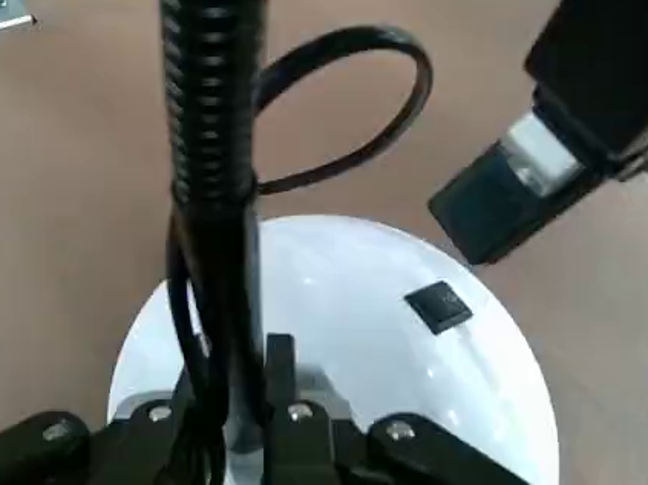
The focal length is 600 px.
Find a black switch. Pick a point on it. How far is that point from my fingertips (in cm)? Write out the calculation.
Where the fingertips would meet: at (246, 367), depth: about 15.6 cm
Black switch: at (440, 306), depth: about 20.4 cm
Forward = object depth - fingertip depth = 20.4 - 15.6 = 4.8 cm
Right of the fingertips: about 6.4 cm
Down from the fingertips: about -0.5 cm
Total distance = sqrt(forward^2 + right^2 + down^2) = sqrt(4.8^2 + 6.4^2 + (-0.5)^2) = 8.0 cm
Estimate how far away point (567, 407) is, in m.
0.210
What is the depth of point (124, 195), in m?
0.242
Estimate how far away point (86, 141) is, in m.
0.258
